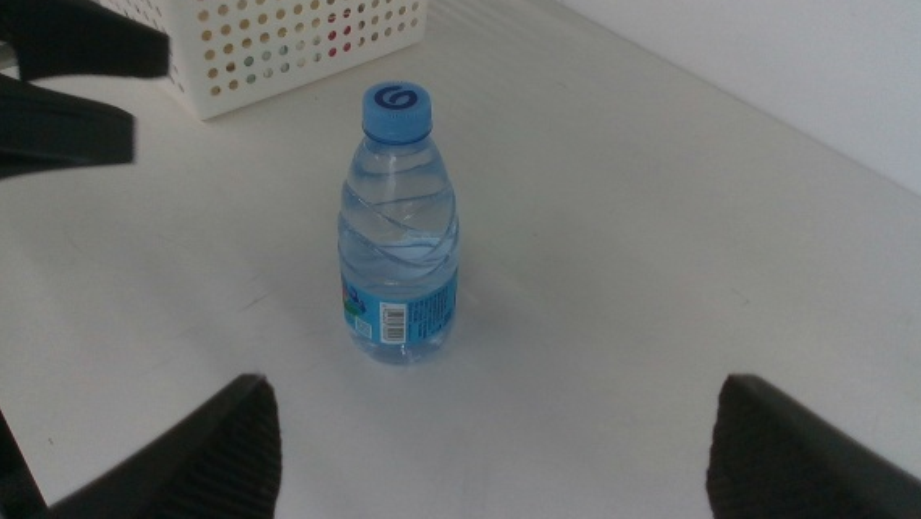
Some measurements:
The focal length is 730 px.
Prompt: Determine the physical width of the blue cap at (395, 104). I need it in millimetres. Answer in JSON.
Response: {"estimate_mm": 30}

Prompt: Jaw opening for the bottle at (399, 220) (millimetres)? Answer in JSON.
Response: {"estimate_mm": 59}

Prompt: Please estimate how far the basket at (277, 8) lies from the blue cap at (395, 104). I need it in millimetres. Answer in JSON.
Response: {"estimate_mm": 281}

